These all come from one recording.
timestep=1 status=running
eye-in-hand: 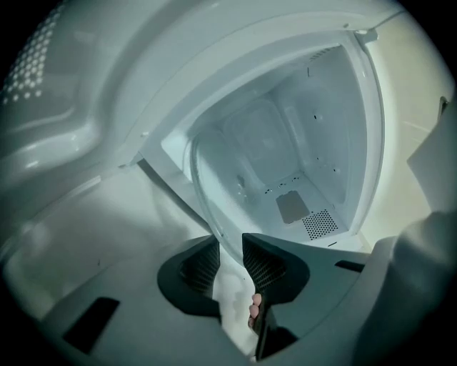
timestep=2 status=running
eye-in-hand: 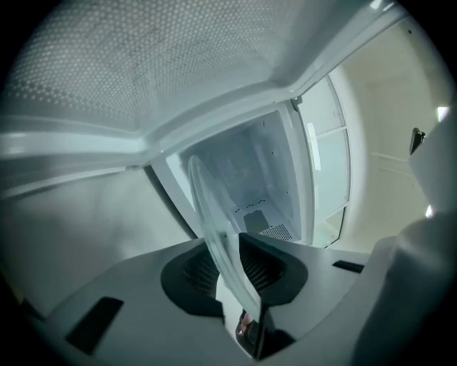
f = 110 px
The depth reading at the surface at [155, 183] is 17 cm.
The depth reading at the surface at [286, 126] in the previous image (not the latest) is 28 cm.
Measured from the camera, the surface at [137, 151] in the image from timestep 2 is 11 cm away.
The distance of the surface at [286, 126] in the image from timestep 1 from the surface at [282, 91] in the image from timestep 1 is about 10 cm.
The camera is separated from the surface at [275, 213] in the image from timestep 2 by 34 cm.
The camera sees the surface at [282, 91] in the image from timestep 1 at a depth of 20 cm.
